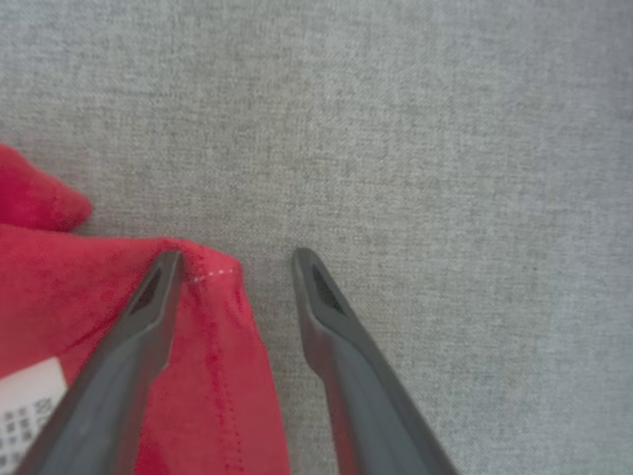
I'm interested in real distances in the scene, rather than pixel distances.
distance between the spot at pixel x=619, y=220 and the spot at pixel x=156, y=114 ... 13.8 cm
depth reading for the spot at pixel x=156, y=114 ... 9.3 cm
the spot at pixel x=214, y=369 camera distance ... 9.9 cm
